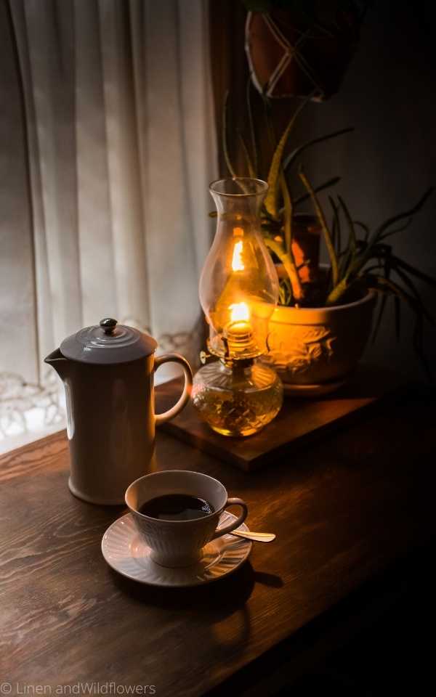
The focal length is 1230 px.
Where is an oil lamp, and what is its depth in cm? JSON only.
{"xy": [238, 314], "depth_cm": 152.4}
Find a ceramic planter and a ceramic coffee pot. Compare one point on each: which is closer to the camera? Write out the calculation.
Ceramic planter: pixel (318, 343), depth ≈ 156.0 cm
Ceramic coffee pot: pixel (112, 407), depth ≈ 134.7 cm
Depths: 134.7 < 156.0
Closer: ceramic coffee pot
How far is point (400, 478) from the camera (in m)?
1.459
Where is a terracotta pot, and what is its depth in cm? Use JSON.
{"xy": [298, 54], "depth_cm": 157.1}
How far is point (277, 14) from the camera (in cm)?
155.7
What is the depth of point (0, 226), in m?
1.557
